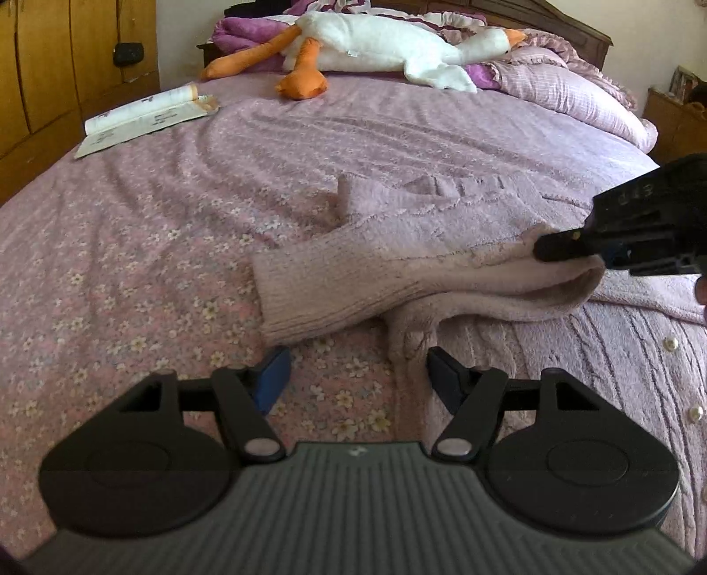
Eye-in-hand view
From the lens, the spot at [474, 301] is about 17.3 cm away.
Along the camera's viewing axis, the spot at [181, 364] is 14.9 cm out.
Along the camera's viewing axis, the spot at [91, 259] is 20.1 cm out.
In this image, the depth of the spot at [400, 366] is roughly 15.8 cm.
